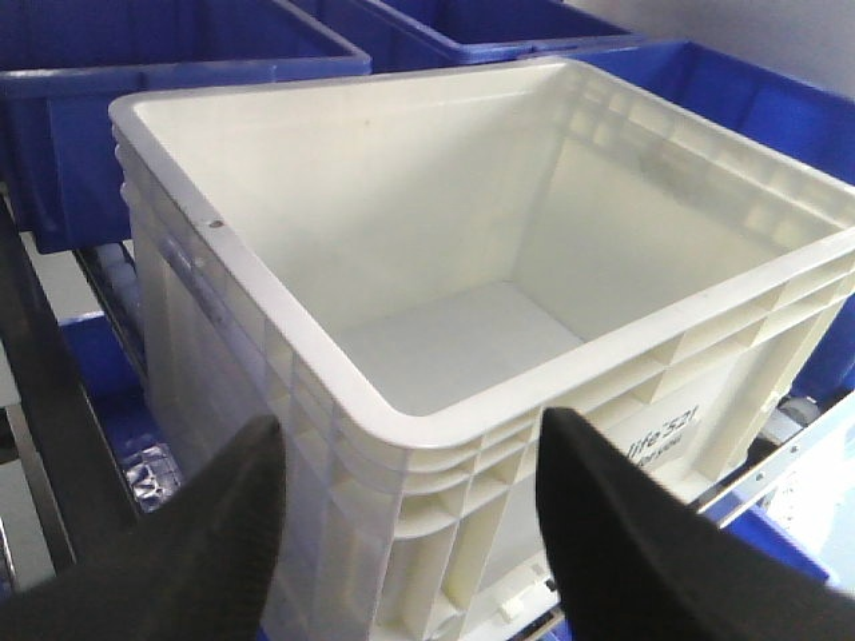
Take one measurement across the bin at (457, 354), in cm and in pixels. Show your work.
Actual size ≈ 41.9 cm
Edges: (151, 382), (830, 321)
Size in pixels = √((830 - 151)² + (382 - 321)²) = 682 px
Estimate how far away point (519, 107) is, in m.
0.54
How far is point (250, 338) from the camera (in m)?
0.26
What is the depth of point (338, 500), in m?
0.24
